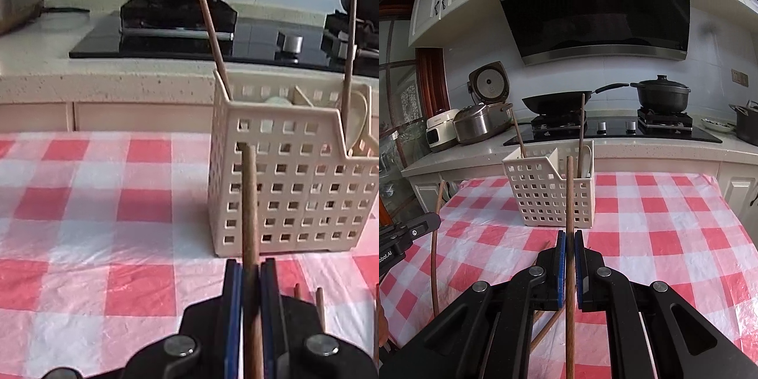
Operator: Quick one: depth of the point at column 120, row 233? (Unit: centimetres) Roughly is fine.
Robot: 36
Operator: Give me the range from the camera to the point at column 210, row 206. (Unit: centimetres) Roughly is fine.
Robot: 37
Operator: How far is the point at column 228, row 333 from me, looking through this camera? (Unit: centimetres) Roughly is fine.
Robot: 8
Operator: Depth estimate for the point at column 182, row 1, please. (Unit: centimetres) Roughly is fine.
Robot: 65
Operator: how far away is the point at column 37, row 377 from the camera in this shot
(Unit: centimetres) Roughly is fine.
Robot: 23
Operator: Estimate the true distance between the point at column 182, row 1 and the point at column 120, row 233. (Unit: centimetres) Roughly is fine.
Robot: 48
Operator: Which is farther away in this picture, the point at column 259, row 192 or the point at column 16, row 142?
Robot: point at column 16, row 142
